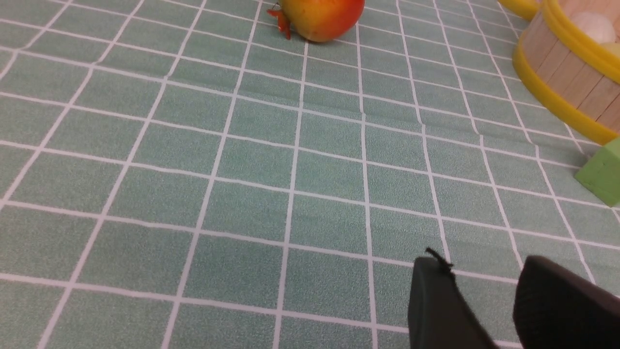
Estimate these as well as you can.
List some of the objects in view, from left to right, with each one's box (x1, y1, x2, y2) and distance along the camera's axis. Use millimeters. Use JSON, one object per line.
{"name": "yellow rimmed wooden basket", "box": [513, 0, 620, 145], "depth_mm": 385}
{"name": "white egg", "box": [571, 12, 616, 44], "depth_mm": 407}
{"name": "green block", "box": [575, 138, 620, 207], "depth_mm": 330}

